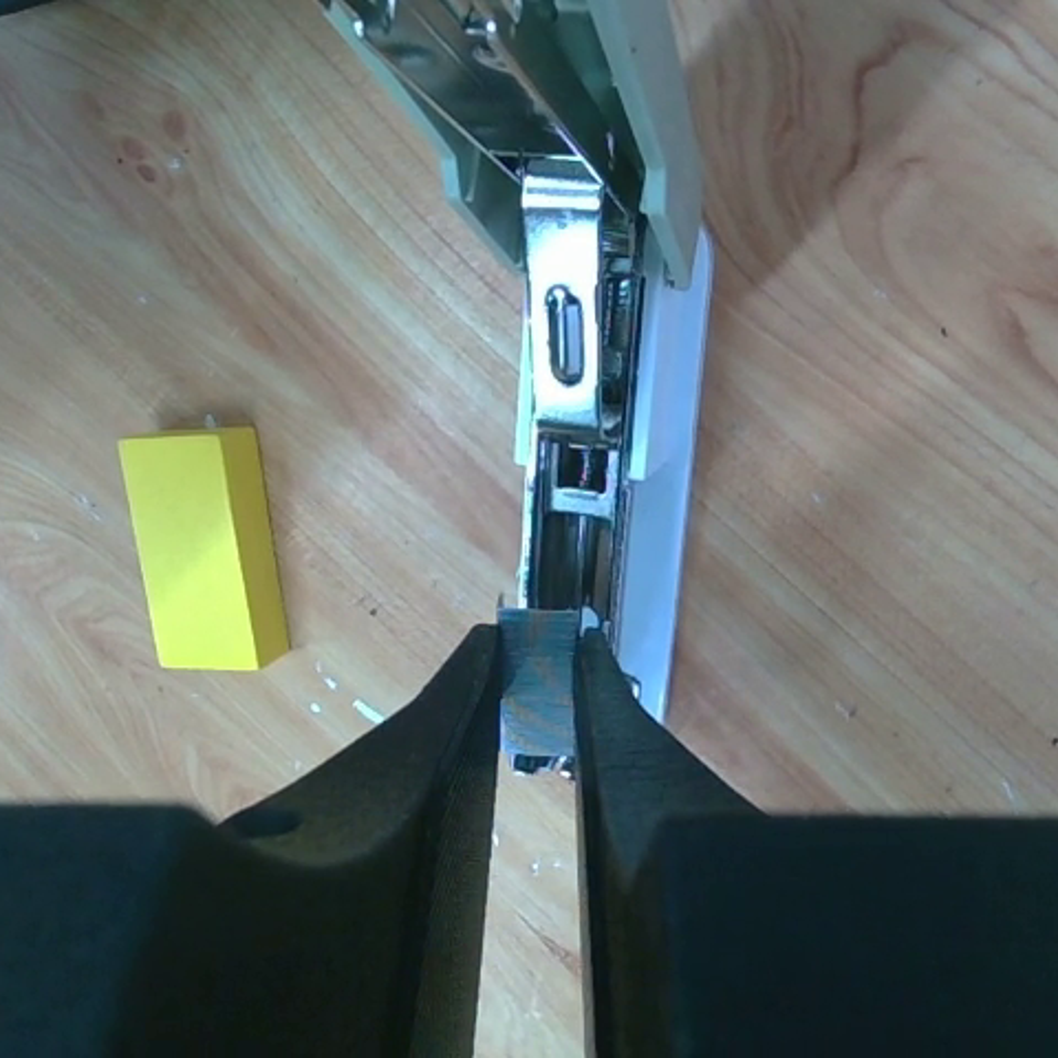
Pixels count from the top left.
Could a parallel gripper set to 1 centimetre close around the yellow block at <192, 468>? no
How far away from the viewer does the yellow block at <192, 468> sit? It's 18.8 centimetres away.
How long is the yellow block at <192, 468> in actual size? Looks like 5.0 centimetres.
